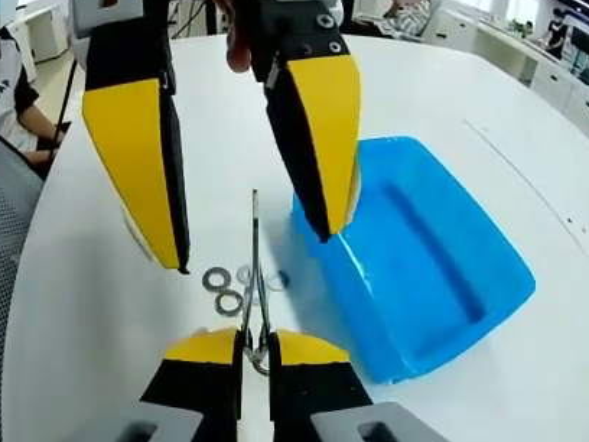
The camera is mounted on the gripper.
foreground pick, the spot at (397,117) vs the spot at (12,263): the spot at (12,263)
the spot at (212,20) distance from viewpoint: 79.6 centimeters
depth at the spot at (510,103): 54.4 centimeters
